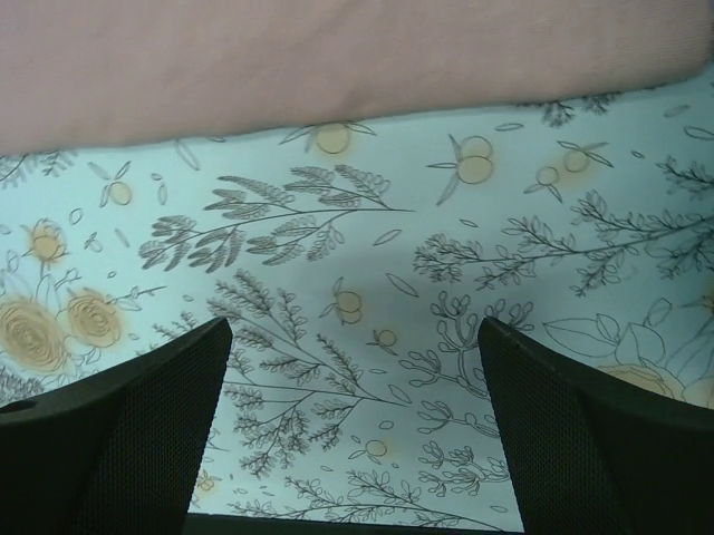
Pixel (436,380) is 0.0 cm above the table.
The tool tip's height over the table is 1.8 cm.
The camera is 14.7 cm above the table.
